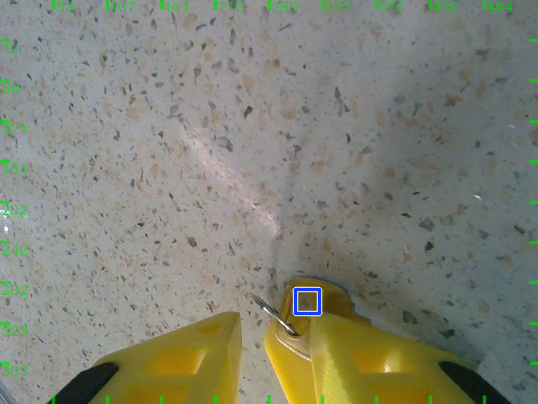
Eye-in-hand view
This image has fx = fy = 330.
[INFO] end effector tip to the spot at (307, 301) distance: 12mm
